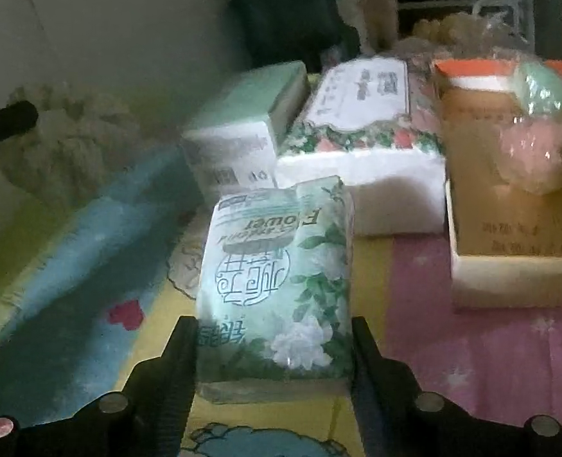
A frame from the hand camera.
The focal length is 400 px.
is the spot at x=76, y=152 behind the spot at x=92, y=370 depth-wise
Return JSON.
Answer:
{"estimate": true}
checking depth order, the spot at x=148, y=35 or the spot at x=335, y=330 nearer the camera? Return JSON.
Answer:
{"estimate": "spot at x=335, y=330"}
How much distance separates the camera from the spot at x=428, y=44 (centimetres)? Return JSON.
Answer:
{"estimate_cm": 106.1}
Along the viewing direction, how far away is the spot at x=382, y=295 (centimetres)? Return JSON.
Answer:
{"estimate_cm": 17.8}
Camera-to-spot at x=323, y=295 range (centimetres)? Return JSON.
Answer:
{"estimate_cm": 10.6}
